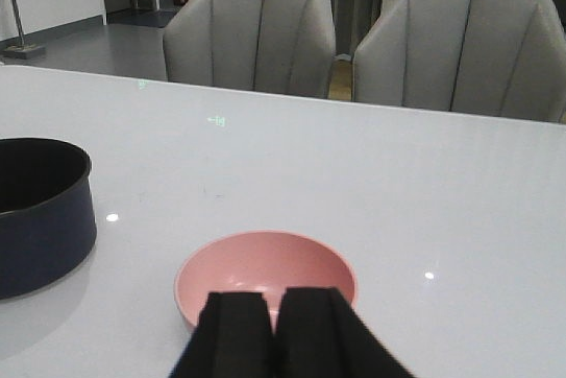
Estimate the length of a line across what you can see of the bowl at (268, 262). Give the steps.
True size: about 13.5 cm
Opposite edges: (175, 281), (354, 274)
Apparent size = sqrt((354 - 175)^2 + (281 - 274)^2) = 179 px
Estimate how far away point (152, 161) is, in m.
0.699
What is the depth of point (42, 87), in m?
0.981
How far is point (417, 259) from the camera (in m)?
0.504
